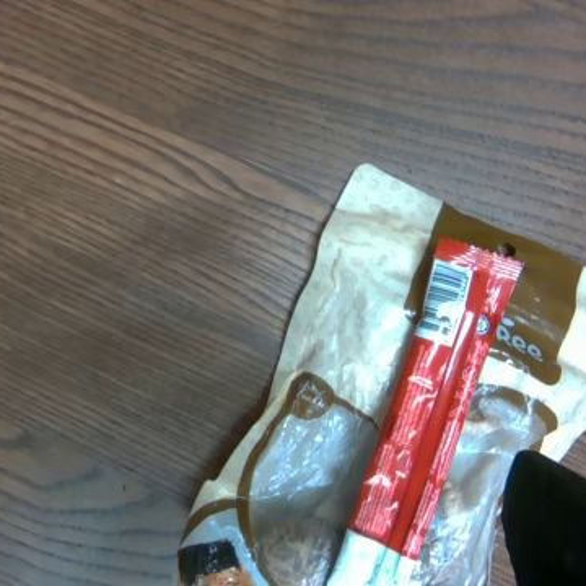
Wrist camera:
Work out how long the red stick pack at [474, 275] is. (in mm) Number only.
125
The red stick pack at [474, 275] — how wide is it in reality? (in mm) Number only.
29
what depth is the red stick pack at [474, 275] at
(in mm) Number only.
214
